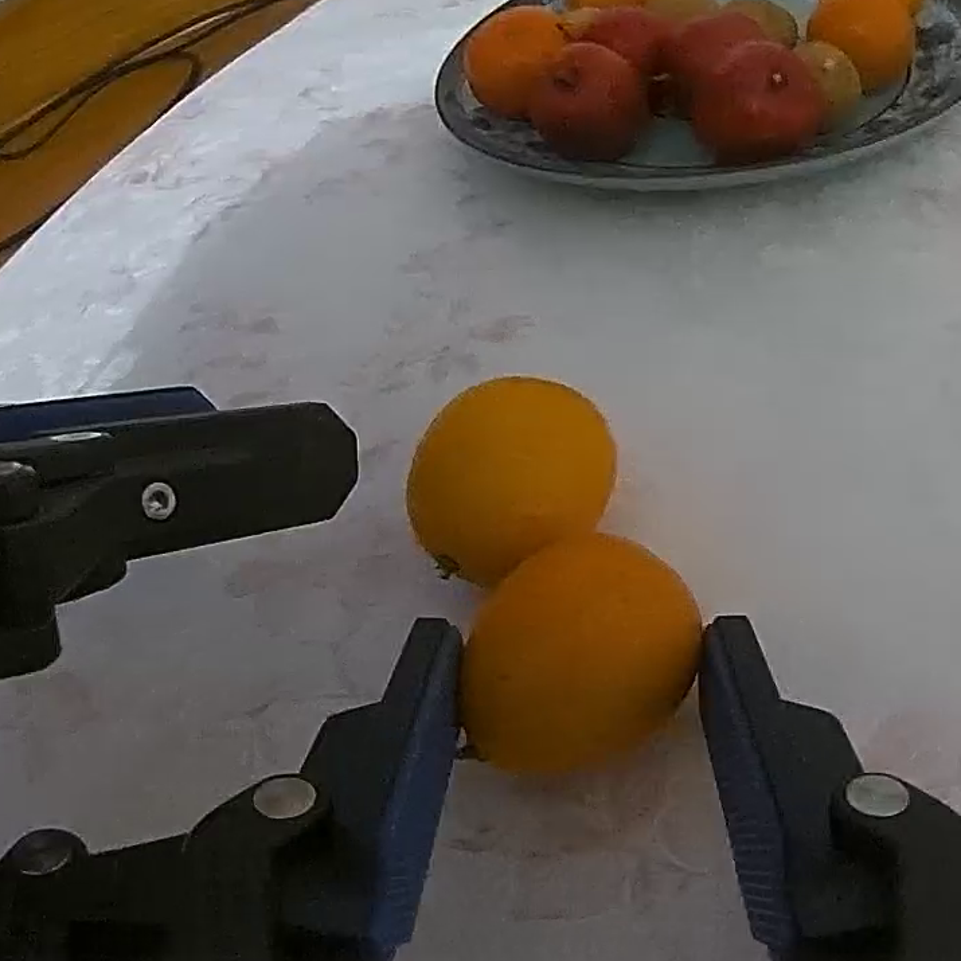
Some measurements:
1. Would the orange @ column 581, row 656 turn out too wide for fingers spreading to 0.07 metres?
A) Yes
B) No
B
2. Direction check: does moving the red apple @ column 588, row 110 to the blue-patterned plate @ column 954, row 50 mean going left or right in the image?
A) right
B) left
A
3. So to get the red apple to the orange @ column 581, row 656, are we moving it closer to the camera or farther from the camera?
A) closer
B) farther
A
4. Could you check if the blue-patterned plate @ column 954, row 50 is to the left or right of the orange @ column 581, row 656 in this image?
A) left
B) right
B
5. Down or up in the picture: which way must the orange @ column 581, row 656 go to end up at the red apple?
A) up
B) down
A
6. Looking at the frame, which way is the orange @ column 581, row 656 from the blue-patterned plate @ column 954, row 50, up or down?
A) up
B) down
B
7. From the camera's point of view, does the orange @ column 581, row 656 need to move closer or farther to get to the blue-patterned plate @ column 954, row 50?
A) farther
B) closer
A
